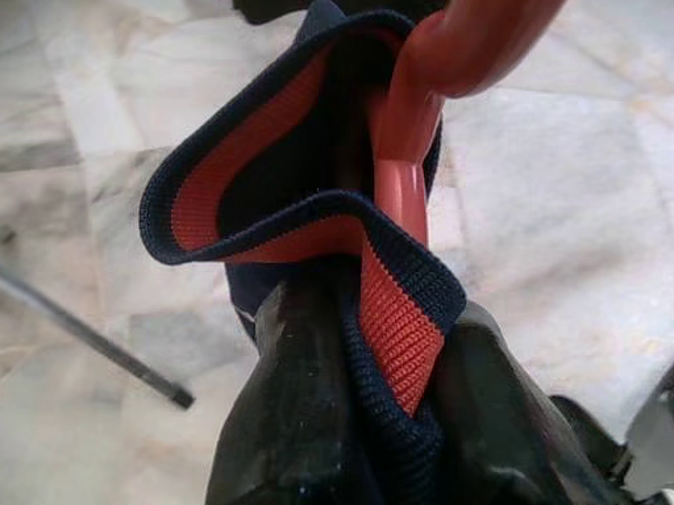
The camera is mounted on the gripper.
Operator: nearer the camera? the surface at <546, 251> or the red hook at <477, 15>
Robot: red hook at <477, 15>
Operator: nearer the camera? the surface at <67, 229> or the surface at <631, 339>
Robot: surface at <631, 339>
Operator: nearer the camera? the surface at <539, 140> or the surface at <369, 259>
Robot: surface at <369, 259>
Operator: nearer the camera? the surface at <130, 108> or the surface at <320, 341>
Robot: surface at <320, 341>
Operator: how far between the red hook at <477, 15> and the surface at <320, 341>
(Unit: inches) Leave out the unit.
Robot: 1.6
